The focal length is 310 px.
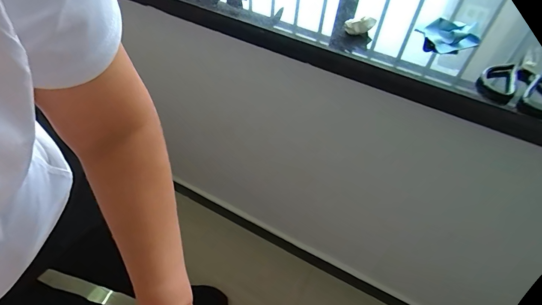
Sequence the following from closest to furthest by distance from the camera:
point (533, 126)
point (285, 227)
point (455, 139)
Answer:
point (533, 126), point (455, 139), point (285, 227)

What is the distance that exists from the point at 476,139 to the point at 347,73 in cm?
23.3

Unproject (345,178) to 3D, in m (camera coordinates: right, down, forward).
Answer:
(0.207, 0.073, 0.874)

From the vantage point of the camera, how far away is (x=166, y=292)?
304 millimetres

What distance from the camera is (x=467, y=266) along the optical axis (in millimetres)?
842

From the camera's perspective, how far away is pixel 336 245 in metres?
1.074

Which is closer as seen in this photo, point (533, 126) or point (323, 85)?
point (533, 126)

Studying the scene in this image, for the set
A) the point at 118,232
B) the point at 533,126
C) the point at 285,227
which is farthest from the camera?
the point at 285,227

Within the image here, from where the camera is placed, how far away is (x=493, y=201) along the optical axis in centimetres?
65.2

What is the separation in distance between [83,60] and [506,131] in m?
0.528

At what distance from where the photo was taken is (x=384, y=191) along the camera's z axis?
834mm

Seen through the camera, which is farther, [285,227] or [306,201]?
[285,227]

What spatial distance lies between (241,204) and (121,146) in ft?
3.100

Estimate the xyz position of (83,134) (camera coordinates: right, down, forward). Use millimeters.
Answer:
(-157, -15, 262)

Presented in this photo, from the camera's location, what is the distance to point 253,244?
5.566 ft

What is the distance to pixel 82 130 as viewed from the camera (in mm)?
260

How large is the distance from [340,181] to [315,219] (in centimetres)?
22.1

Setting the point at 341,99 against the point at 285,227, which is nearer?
the point at 341,99

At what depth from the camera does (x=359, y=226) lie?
0.988 metres

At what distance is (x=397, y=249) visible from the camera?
0.955 metres

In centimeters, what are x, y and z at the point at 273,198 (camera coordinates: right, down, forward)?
(1.0, 16.0, 110.0)

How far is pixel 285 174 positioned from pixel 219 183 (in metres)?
0.317

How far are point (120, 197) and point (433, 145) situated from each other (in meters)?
0.547
